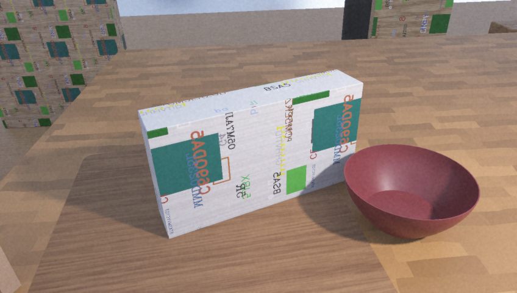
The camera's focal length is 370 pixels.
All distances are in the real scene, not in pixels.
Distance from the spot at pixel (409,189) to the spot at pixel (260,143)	20.7 centimetres
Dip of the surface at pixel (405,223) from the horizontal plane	75°
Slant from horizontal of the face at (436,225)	74°
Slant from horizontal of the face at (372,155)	71°
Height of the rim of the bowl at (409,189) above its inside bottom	5.2 centimetres
